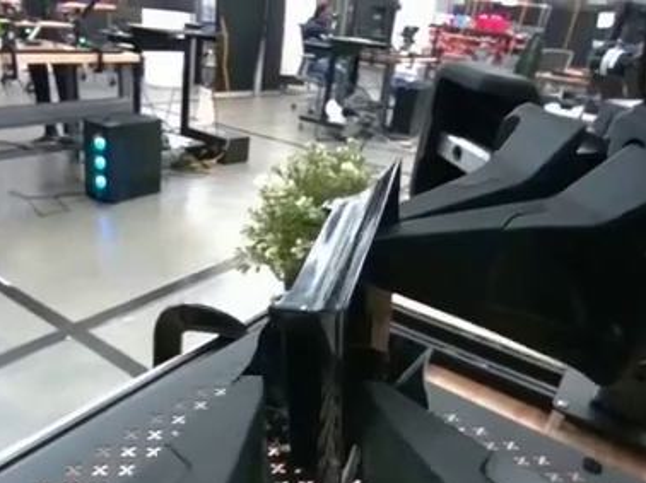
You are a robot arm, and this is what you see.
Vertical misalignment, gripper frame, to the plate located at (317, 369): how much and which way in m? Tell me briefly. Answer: Should be 0.011 m up.
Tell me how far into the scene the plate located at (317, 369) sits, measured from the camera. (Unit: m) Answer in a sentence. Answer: It's roughly 0.101 m from the lens.
